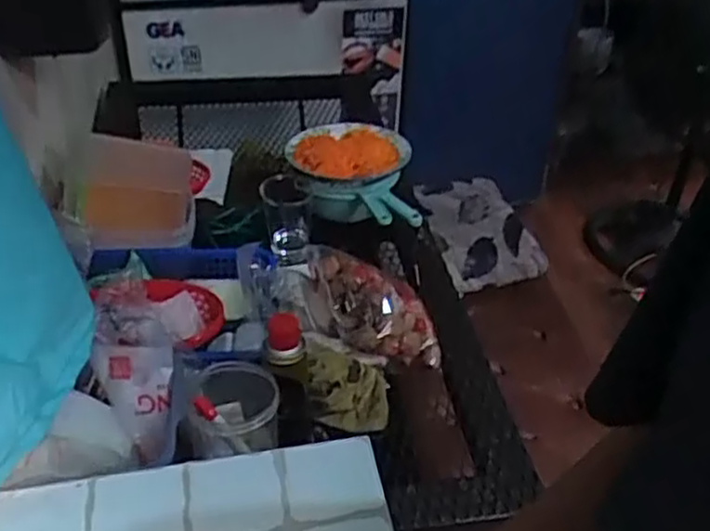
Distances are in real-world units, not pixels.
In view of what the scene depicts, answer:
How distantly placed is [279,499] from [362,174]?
0.74 meters

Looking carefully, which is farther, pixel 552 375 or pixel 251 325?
pixel 552 375

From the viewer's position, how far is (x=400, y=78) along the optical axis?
255.1 cm

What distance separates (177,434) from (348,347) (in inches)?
11.20

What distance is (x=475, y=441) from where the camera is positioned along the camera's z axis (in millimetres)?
926

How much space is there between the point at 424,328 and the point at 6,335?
0.56 meters

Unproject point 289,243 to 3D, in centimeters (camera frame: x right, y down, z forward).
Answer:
(-11.0, -3.7, 123.6)

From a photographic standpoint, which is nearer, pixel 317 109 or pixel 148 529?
pixel 148 529

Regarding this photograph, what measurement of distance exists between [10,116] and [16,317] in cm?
49.4

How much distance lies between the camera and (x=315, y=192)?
1216mm

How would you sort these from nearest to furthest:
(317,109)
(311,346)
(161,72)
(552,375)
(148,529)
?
1. (148,529)
2. (311,346)
3. (552,375)
4. (317,109)
5. (161,72)

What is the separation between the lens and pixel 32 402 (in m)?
0.63

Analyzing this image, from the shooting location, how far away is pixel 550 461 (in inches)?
54.34

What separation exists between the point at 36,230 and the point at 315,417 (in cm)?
41.6

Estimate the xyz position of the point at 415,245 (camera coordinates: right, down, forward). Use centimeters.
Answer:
(10.2, -3.3, 122.7)

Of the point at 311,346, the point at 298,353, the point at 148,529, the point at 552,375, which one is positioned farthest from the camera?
the point at 552,375

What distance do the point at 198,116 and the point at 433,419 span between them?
1.01m

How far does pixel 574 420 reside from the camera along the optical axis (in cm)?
142.6

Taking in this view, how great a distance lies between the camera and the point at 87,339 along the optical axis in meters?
0.71

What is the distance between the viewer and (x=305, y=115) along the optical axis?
1.70 meters

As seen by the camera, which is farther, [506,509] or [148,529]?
[506,509]

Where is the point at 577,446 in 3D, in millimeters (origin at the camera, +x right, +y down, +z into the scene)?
(431, 352, 1422)

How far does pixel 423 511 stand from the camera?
82.8 centimetres
